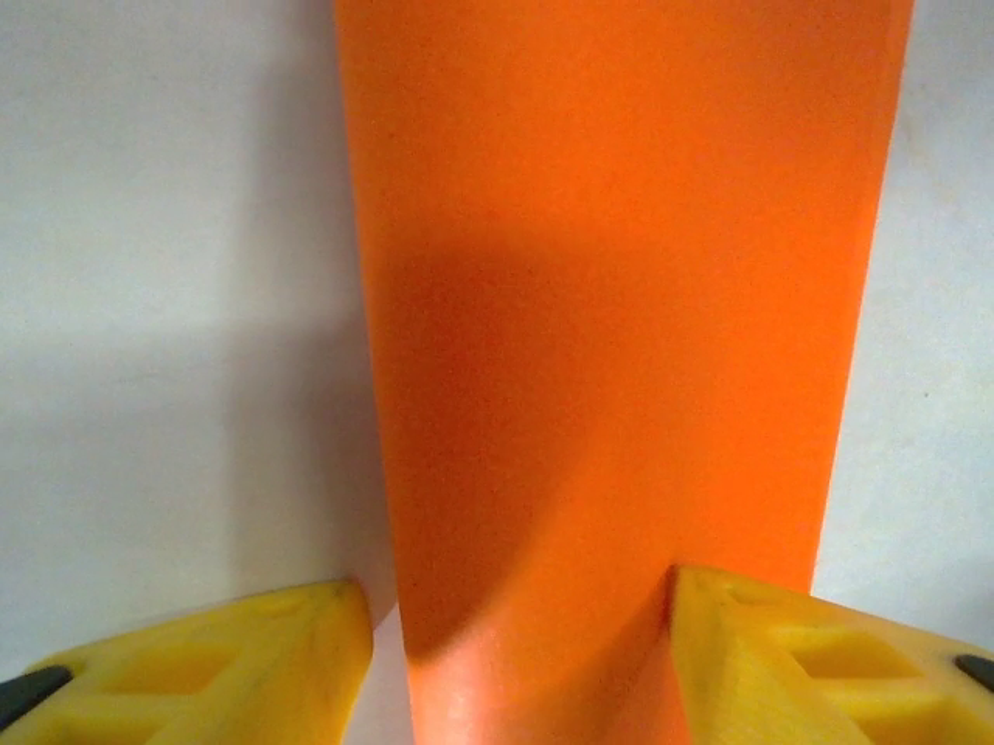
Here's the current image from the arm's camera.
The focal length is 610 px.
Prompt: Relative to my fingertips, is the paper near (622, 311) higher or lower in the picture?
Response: higher

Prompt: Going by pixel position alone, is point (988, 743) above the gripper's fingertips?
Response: no

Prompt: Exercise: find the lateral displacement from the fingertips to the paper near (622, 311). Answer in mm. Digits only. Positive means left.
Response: -14

